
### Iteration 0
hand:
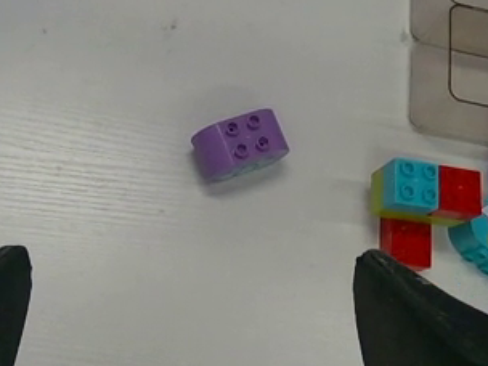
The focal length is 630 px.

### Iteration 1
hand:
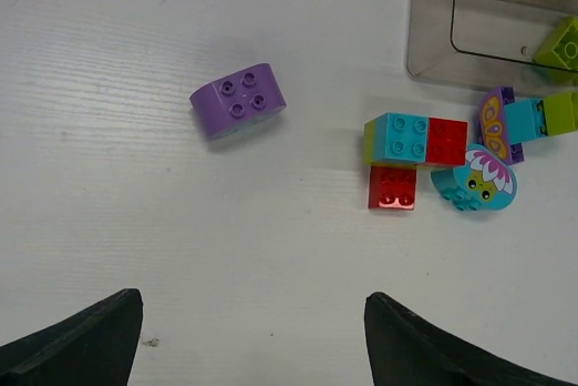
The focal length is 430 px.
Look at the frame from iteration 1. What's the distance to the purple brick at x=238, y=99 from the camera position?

11.4 inches

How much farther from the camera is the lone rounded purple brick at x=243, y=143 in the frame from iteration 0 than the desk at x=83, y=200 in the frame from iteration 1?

4.1 inches

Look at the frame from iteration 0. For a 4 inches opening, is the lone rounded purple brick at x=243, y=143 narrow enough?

yes

